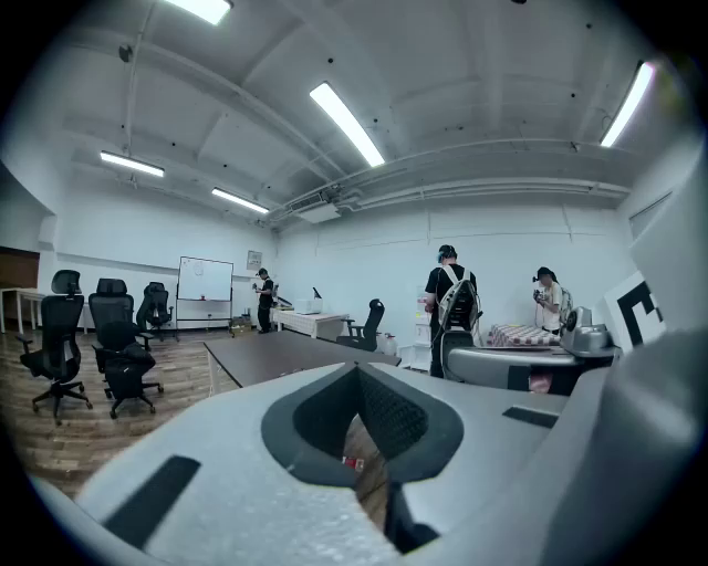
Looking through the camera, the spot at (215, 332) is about 3.26 m away.
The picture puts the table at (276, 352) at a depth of 1.03 m.
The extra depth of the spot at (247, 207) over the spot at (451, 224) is 1.16 m.
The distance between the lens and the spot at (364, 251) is 3.26 m.
